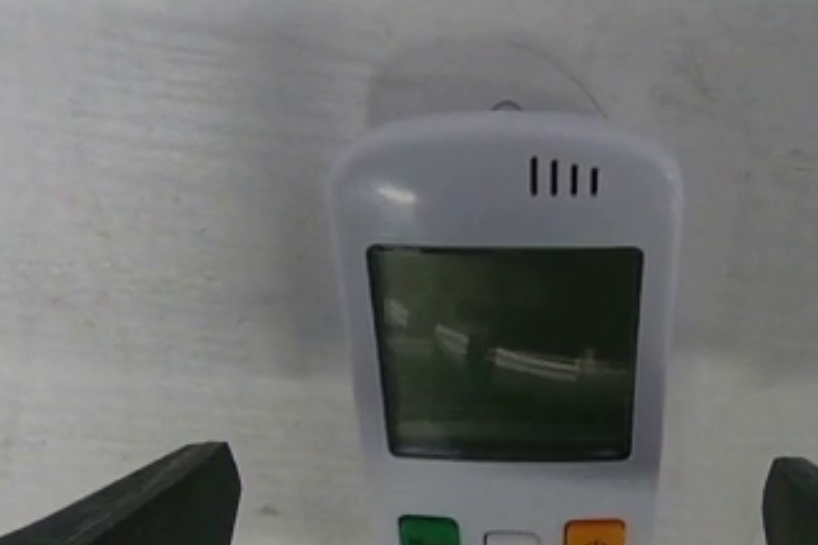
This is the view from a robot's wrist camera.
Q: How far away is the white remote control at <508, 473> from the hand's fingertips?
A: 2 mm
